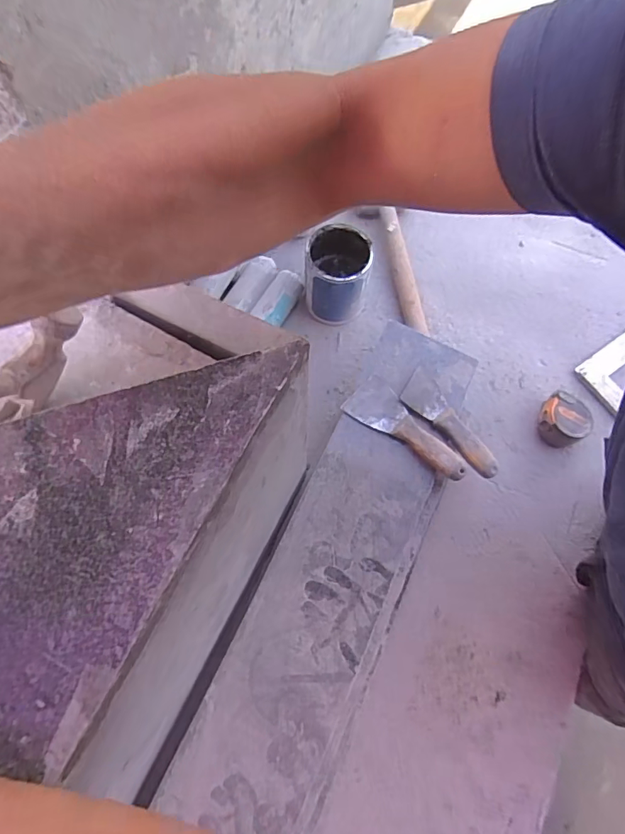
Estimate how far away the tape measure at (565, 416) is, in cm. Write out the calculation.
Endpoints: (563, 391), (563, 448)
Actual size ≈ 8.6 cm
Size in pixels = 448 - 391 = 57 px
Focal length ≈ 460 px
Depth = focal length * actual size / size in pixels = 460 * 8.6 / 57 = 69.4 cm
